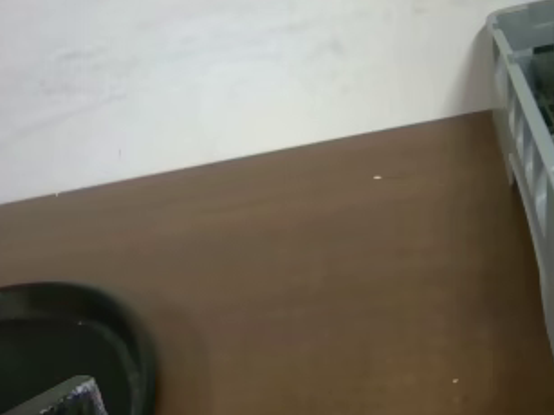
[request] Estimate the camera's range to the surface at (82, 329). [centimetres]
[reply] 45.9 cm, roughly.
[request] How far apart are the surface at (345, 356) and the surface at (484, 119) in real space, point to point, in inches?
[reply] About 12.8 in apart.
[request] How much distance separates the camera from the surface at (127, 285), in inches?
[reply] About 19.9 in from the camera.
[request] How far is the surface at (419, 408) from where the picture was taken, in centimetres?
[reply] Maybe 29.9 cm.
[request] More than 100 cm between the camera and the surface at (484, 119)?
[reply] no
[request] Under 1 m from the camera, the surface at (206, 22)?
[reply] yes
